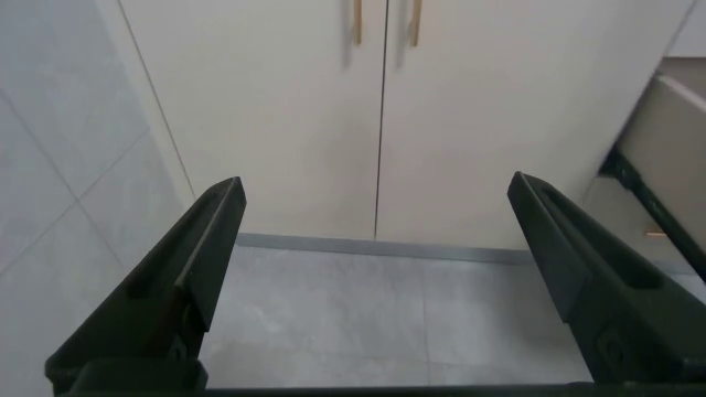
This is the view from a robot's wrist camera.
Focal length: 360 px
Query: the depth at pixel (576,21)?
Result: 0.513 m.
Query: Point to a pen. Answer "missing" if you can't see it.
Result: missing
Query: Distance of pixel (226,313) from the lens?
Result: 0.842 m.
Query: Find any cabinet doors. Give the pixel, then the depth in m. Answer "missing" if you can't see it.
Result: (441,99), 0.611 m
